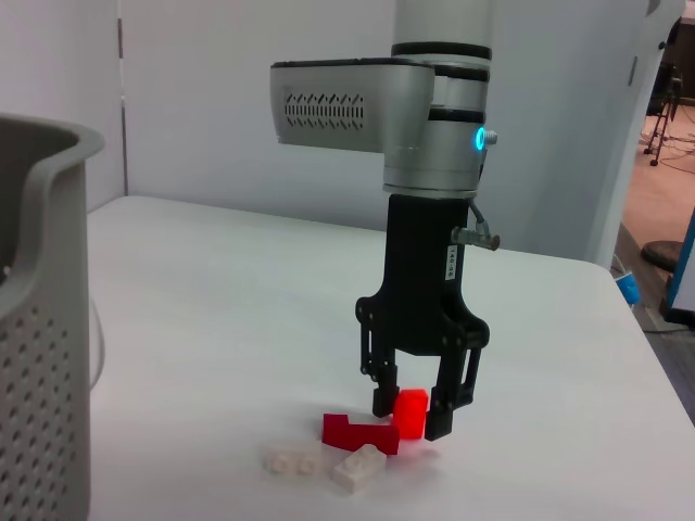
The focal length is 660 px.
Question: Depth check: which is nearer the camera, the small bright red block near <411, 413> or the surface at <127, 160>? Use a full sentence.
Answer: Of the two, the small bright red block near <411, 413> and the surface at <127, 160>, the one nearest the camera is the small bright red block near <411, 413>.

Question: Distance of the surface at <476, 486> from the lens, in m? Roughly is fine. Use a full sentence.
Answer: The distance between the lens and the surface at <476, 486> is 0.39 m.

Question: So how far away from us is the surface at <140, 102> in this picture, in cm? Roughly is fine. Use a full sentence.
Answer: The camera is separated from the surface at <140, 102> by 79 cm.

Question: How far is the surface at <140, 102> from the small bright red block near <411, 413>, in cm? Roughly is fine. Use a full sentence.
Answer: A string stretched from the surface at <140, 102> to the small bright red block near <411, 413> would measure 55 cm.

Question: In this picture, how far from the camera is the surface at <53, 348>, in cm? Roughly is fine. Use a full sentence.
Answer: Along the camera's viewing axis, the surface at <53, 348> is 26 cm out.

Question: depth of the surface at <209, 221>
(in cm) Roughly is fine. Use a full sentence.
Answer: Along the camera's viewing axis, the surface at <209, 221> is 77 cm out.

